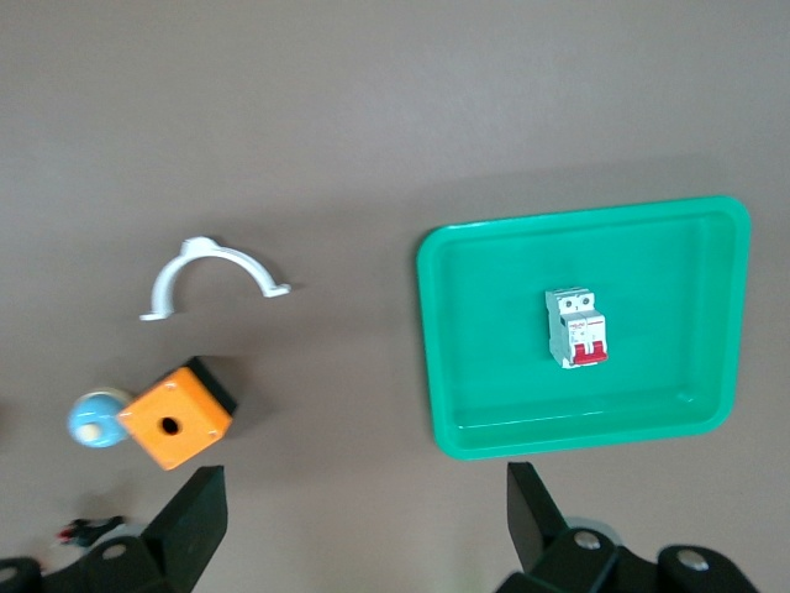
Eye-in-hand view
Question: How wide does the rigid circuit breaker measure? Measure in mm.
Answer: approximately 58 mm

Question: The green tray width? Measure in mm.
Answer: approximately 335 mm

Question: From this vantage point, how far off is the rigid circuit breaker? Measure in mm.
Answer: approximately 456 mm

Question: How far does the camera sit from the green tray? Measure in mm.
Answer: approximately 503 mm

